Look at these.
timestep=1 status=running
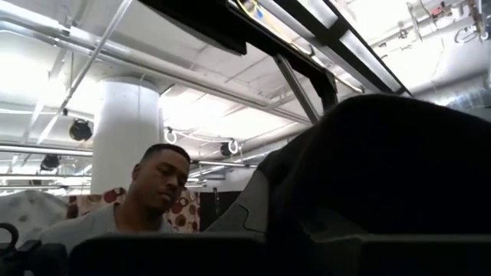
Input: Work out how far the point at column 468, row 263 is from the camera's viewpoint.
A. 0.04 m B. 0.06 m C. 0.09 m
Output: A.
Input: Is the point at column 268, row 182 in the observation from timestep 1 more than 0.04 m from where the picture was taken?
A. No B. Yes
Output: B.
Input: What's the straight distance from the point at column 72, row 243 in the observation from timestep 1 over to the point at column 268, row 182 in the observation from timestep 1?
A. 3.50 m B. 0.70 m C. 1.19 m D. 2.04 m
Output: B.
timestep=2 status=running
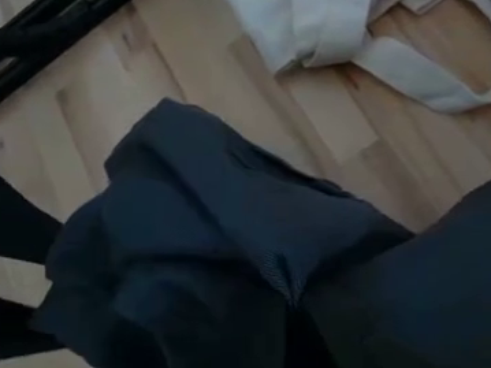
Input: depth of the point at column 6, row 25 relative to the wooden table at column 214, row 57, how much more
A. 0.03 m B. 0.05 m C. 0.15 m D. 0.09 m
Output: D.
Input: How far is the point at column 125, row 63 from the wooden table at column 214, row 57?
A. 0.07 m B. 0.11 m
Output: B.
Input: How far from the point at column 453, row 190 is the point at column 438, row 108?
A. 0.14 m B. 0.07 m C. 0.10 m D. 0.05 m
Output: B.
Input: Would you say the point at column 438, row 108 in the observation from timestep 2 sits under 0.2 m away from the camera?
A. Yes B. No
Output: B.
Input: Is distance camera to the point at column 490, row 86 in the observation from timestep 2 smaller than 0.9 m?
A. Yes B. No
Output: A.
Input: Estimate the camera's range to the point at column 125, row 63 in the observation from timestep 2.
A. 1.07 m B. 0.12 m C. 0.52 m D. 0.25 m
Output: C.
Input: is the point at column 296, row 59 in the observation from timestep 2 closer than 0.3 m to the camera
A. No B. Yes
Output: A.
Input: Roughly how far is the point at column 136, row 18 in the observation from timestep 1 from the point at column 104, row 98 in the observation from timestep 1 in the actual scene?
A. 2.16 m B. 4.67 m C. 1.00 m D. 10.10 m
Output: C.
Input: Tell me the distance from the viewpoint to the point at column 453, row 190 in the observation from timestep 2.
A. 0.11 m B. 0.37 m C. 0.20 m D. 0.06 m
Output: B.
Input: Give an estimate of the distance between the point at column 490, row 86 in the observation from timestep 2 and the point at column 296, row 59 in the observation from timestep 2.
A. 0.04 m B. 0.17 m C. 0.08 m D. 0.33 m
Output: B.
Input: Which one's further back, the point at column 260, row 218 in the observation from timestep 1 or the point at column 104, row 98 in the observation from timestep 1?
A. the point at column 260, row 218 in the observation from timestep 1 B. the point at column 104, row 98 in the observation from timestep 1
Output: B.
